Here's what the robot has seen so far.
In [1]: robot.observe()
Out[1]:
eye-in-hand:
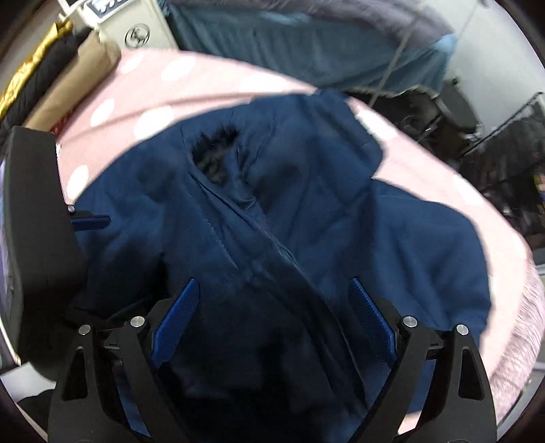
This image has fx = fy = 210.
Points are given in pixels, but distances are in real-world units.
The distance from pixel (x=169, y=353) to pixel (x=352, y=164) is 17.6 centimeters.
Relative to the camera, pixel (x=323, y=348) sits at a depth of 9.8 centimeters.
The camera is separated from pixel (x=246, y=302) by 11.2 centimeters.
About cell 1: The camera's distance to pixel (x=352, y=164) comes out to 16.0 centimeters.
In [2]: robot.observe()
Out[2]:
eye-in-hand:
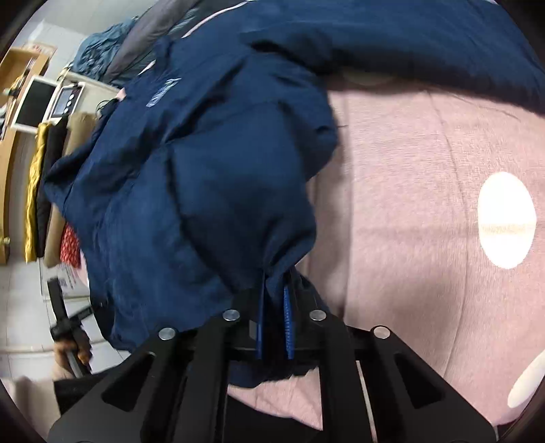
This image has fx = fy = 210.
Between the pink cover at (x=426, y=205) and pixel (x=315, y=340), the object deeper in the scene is the pink cover at (x=426, y=205).
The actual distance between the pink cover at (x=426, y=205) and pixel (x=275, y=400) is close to 26.3 centimeters.
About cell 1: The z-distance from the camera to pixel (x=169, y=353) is 6.8 centimeters.
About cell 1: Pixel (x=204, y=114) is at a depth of 21.1 centimeters.
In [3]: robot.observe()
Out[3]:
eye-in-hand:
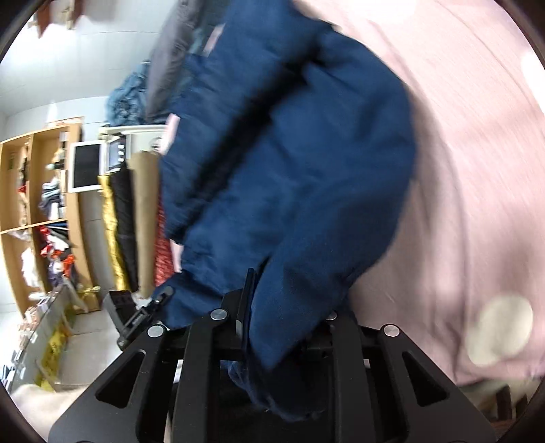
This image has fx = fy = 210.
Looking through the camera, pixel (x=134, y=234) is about 67.6 centimeters away.
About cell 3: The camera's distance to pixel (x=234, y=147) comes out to 25.0 centimeters.
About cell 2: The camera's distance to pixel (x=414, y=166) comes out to 13.6 centimeters.
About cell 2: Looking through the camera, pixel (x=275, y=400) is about 18.7 centimeters away.
